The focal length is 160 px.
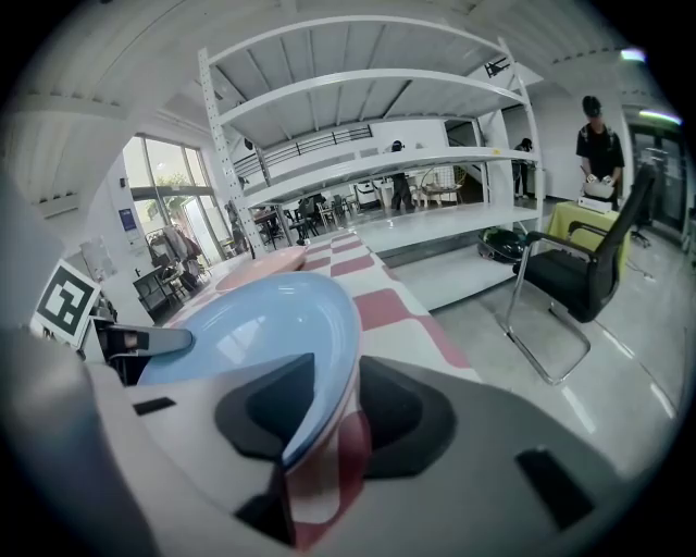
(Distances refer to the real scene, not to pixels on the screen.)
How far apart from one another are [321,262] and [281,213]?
3.327ft

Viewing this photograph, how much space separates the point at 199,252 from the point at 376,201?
5.63m

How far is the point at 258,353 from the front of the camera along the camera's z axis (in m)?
0.15

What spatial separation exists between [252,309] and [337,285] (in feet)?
0.38

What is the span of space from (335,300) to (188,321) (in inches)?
7.63

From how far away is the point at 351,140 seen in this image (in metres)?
5.06

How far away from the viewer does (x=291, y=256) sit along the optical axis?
1.324 feet

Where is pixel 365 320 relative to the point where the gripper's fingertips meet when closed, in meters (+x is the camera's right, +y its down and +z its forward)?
(0.036, -0.009, 0.061)

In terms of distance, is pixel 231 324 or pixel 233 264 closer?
pixel 231 324

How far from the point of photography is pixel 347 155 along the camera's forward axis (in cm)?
520.2

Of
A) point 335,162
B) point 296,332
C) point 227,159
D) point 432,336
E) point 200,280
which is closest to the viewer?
point 432,336

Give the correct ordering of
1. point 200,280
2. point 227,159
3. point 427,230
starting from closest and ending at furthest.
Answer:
point 227,159 → point 427,230 → point 200,280

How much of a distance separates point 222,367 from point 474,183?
5.47m

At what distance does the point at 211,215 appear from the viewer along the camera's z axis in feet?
14.88

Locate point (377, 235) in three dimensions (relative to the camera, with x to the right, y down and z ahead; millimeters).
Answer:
(228, -247, 917)

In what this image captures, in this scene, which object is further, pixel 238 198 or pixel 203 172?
pixel 203 172

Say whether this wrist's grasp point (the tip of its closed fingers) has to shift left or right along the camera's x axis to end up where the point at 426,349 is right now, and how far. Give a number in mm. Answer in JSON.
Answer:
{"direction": "right", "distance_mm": 77}

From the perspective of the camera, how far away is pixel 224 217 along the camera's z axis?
4.94 metres

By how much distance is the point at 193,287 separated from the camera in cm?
281.2

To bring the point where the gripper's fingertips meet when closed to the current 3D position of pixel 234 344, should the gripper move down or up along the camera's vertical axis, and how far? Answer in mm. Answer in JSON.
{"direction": "down", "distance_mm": 21}

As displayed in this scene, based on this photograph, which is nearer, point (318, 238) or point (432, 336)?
point (432, 336)

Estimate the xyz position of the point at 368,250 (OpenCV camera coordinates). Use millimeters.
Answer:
(67, -62, 364)

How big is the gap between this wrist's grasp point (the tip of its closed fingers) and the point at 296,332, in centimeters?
5.9

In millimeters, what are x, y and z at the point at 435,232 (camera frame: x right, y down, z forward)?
(506, -240, 767)

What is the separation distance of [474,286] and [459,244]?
0.79 meters

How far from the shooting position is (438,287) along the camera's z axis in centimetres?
107.3

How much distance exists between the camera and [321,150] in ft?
16.68
